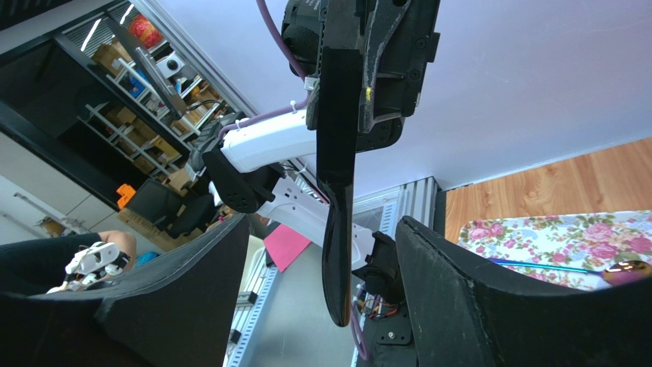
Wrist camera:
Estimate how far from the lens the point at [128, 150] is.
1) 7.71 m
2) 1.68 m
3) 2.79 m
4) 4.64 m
4
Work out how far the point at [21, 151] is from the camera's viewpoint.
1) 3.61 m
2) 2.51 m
1
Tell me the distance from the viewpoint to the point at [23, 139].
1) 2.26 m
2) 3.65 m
2
